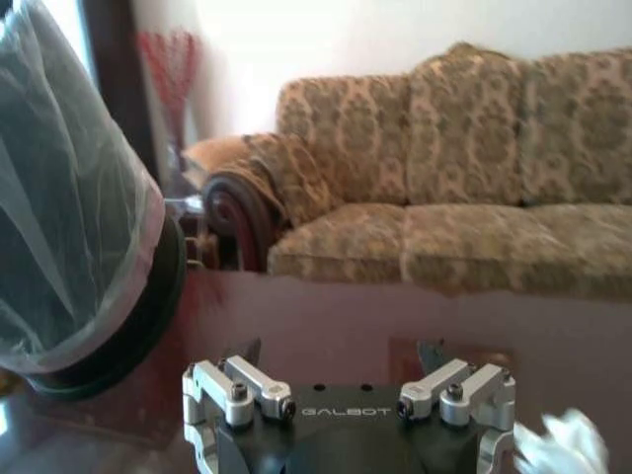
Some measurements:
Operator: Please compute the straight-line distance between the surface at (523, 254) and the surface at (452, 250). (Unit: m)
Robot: About 0.222 m apart.
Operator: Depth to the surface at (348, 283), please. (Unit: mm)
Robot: That's 839 mm.
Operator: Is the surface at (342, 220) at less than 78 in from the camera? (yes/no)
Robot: yes
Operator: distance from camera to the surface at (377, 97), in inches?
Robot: Roughly 68.4 in.
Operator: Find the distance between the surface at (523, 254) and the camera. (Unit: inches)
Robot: 42.2 in, roughly.
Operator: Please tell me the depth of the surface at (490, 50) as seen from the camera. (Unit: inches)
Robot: About 68.0 in.
